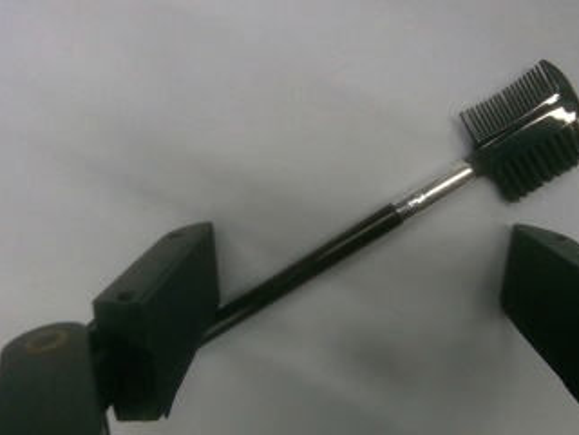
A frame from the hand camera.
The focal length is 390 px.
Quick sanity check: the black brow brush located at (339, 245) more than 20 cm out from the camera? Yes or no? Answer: no
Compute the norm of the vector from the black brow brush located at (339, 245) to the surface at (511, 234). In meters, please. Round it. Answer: It's about 0.05 m.
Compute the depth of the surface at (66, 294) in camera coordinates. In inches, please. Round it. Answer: I'd estimate 5 in.
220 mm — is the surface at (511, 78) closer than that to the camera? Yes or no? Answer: yes
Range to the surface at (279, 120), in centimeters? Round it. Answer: 11 cm from the camera.
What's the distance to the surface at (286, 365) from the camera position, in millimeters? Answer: It's roughly 120 mm from the lens.
